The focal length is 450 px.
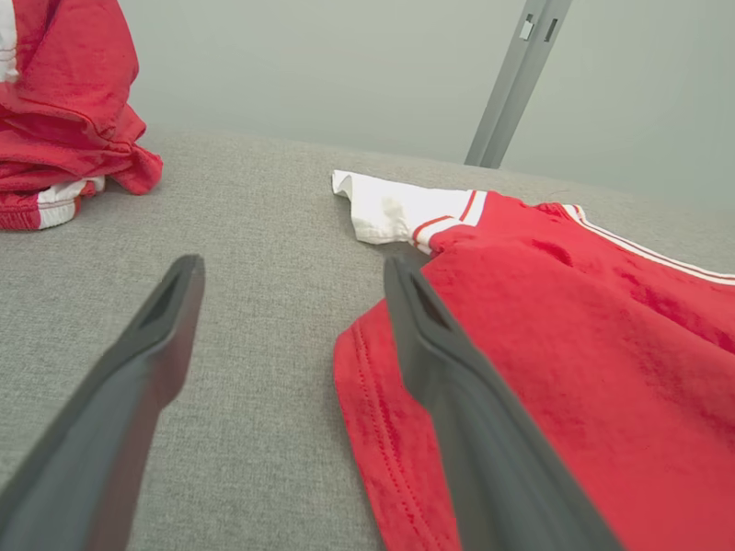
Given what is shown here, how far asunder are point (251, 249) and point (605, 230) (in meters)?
0.308

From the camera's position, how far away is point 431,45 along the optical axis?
720mm

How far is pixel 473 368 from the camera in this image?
7.9 cm

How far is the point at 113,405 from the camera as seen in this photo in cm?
6.4

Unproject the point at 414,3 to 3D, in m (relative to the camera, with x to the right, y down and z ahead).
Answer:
(0.072, -0.411, 0.676)

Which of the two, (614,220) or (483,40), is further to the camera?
(483,40)

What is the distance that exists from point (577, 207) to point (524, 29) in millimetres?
449

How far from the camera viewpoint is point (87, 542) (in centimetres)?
5.2

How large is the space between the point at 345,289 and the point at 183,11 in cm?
59.4

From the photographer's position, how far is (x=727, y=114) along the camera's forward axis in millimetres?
877

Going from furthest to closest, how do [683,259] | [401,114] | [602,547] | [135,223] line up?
[401,114] > [683,259] > [135,223] > [602,547]

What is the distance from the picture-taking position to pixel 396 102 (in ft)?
2.516

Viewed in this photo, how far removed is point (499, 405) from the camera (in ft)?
0.242

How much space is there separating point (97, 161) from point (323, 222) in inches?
6.33

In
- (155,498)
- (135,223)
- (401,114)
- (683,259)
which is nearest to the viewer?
(155,498)

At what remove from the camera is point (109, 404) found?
0.064 meters

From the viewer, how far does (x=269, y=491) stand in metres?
0.183

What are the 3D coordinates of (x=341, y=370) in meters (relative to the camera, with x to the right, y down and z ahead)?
(-0.012, 0.043, 0.209)

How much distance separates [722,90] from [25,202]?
104.8 cm

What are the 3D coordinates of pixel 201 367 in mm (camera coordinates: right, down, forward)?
(-80, 45, 212)

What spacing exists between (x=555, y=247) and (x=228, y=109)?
61.7 centimetres

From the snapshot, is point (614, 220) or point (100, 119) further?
point (614, 220)

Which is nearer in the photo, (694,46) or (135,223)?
(135,223)
